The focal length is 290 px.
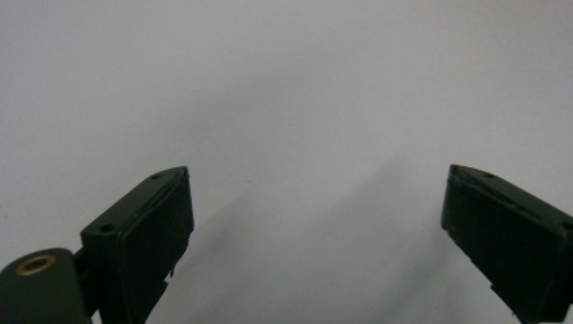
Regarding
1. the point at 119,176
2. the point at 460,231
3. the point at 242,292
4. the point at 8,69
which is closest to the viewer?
the point at 460,231

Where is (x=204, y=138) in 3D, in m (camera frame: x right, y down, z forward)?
(-0.038, -0.011, 0.136)

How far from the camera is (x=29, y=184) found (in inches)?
5.06

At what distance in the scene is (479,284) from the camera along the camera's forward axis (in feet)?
0.343

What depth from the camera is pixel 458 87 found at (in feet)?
0.469

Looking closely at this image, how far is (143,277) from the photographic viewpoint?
0.066 meters

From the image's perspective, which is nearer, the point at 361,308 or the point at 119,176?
the point at 361,308

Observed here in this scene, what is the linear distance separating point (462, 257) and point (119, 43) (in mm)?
198

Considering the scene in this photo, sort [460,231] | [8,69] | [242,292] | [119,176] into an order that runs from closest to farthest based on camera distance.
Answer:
1. [460,231]
2. [242,292]
3. [119,176]
4. [8,69]

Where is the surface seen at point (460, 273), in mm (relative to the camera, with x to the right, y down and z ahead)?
(63, 41, 106)

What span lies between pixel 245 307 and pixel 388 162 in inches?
3.21

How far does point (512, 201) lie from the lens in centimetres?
6.7

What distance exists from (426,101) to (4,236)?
0.192 metres

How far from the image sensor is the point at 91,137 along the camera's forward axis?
0.453ft

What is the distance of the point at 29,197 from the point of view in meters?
0.126

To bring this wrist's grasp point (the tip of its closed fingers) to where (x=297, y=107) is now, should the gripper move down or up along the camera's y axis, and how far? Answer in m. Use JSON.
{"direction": "up", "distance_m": 0.034}

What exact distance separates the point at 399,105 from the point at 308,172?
0.183 ft

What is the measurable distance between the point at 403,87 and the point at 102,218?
0.446 feet

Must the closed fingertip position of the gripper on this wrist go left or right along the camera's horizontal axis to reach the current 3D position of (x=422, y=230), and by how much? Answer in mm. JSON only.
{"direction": "right", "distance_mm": 43}

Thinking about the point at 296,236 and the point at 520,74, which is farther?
the point at 520,74

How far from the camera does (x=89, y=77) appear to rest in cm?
15.5

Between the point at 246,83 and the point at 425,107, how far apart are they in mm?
88

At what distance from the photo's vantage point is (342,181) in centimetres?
12.4

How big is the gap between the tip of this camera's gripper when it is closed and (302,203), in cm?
1.2

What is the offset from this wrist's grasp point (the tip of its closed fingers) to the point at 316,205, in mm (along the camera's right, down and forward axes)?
(3, 10, 6)

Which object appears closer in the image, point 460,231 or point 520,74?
point 460,231

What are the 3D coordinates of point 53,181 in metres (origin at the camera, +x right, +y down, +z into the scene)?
(-0.103, 0.009, 0.129)
